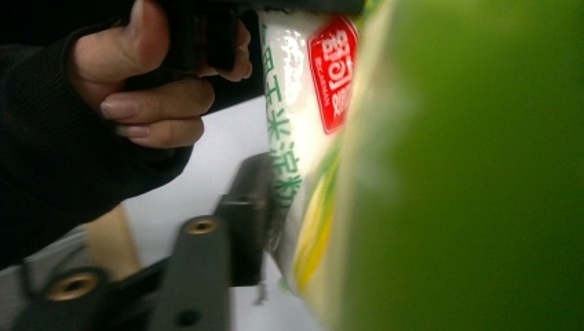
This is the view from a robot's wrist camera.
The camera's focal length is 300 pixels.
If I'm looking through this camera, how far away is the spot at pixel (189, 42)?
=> Around 14.2 centimetres
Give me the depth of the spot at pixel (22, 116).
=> Around 16.0 centimetres
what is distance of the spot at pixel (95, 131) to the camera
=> Around 15.9 centimetres
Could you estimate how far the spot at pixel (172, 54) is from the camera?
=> Around 14.1 centimetres
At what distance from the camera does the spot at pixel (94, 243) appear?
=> Around 36.0 centimetres
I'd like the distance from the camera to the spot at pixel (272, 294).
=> Around 28.1 centimetres
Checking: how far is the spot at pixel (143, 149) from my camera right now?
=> Around 17.2 centimetres
